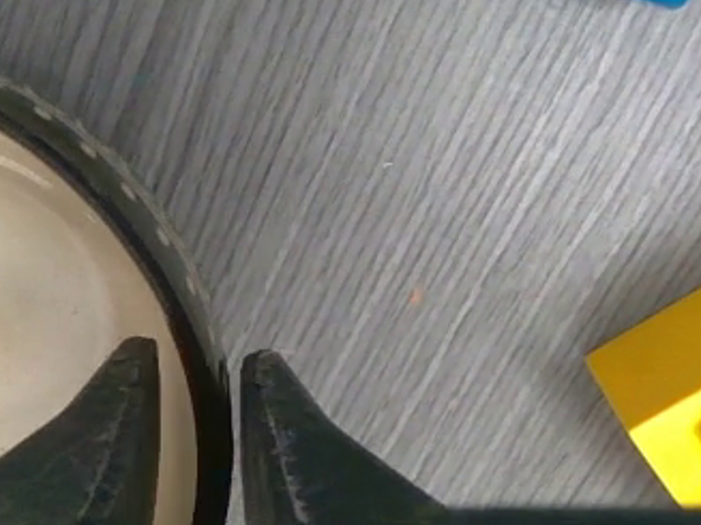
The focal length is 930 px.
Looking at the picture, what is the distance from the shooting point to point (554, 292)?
0.178 metres

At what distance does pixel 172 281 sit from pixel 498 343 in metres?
0.083

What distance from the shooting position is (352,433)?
18.7cm

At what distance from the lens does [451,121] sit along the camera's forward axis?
0.169 m

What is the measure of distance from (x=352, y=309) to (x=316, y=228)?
0.017 meters

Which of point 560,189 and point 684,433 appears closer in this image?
point 684,433

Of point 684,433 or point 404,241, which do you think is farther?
point 404,241

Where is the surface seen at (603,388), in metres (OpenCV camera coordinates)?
(0.043, 0.022, 0.168)

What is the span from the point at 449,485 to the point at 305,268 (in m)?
0.053

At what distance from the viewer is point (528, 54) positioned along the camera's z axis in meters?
0.165

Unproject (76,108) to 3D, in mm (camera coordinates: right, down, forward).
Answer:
(-51, -29, 167)

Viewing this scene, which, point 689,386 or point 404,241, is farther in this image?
point 404,241

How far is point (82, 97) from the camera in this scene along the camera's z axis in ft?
0.546

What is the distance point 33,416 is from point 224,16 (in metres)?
0.085

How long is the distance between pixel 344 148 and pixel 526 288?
1.68 inches

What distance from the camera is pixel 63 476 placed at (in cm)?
8.9

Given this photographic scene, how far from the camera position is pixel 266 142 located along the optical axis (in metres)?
0.169

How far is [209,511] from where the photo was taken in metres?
0.125

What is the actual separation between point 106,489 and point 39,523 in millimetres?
11

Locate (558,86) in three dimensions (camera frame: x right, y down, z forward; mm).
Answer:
(35, -30, 167)

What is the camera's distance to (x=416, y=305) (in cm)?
17.9
